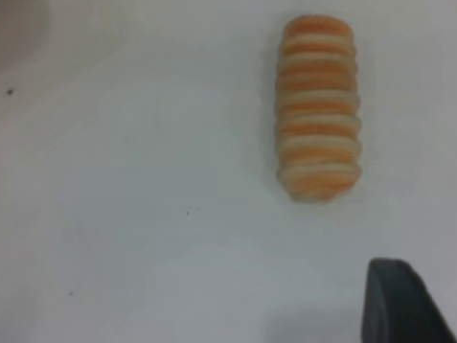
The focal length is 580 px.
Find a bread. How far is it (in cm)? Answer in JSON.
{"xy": [318, 108], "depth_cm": 42.3}
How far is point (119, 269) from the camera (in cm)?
43.3
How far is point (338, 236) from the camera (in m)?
0.436
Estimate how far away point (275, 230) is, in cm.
43.8
